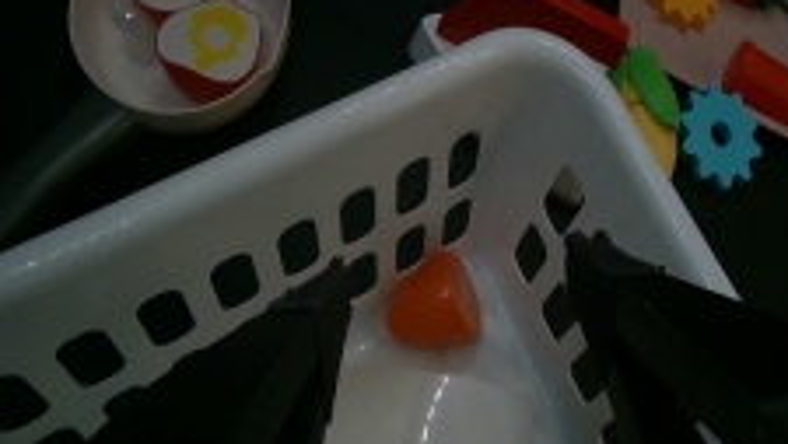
A gripper closing on the orange wedge at <432, 302> needs an opening of about 1.7 inches.
The orange wedge at <432, 302> appears at a camera distance of 10.4 inches.
The camera is separated from the plate at <117, 47> by 12.1 inches.
